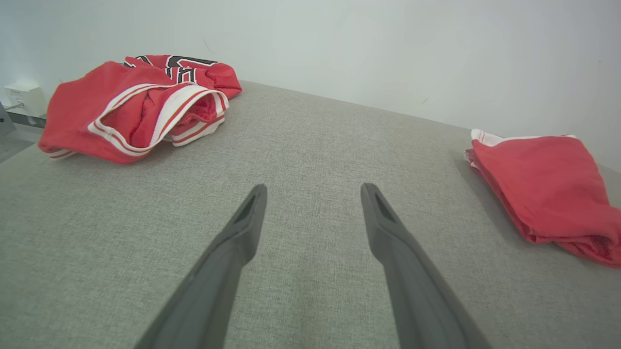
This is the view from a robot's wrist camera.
Work out how far the spot at (x=387, y=30) is from the camera's viewpoint. Measure in cm. Leave out the unit.
Answer: 53.7
Is it the case that the spot at (x=517, y=313) lies farther from the camera than the spot at (x=482, y=48)? True or false?
Answer: False
For this image, determine the depth of the spot at (x=539, y=16). Measure in cm. Leave out the unit.
Answer: 48.8
